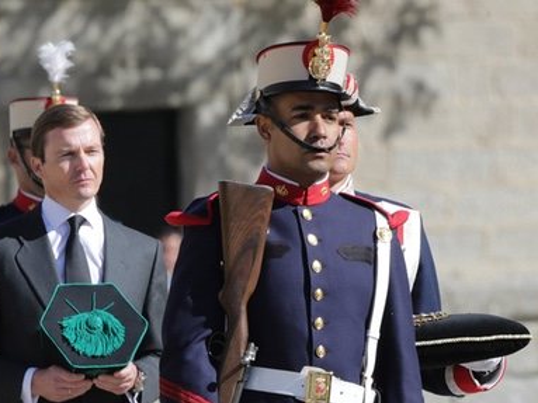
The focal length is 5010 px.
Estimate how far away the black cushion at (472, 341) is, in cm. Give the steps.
Edges: (415, 344), (529, 329)
Real size ~ 30.8 cm
Apparent size = sqrt((529 - 415)**2 + (344 - 329)**2) = 115 px
Depth = focal length * real size / apparent size = 5010 * 30.8 / 115 = 1341.8 cm
